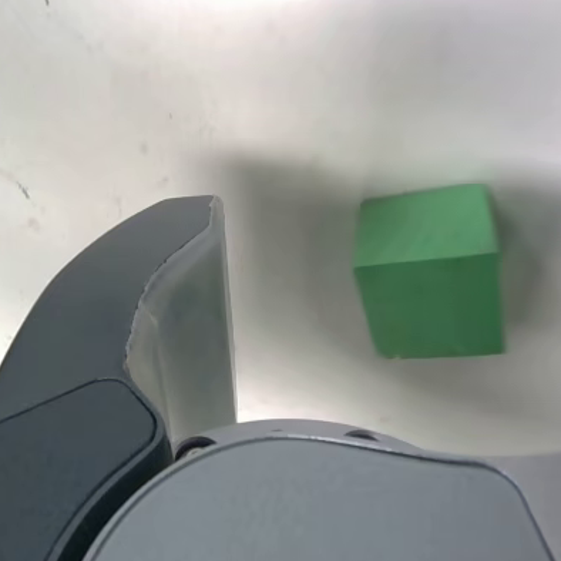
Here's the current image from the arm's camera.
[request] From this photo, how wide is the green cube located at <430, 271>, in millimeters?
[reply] 40 mm.
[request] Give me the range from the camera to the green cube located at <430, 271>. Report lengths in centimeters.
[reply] 16.1 cm.
